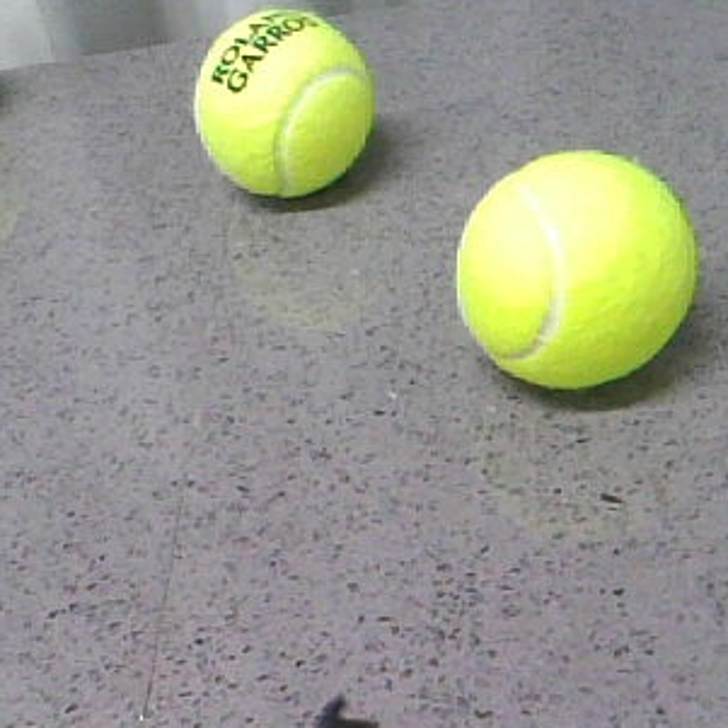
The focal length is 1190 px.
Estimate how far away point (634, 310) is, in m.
0.325
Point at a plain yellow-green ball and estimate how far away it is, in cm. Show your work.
Location: (579, 252)
Edge pixels: (458, 269), (697, 269)
Apparent size = 697 - 458 = 239 px
Physical size ≈ 6.6 cm
Depth = focal length · physical size / apparent size = 1190 · 6.6 / 239 = 32.9 cm
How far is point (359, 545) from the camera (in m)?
0.328
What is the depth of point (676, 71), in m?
0.493
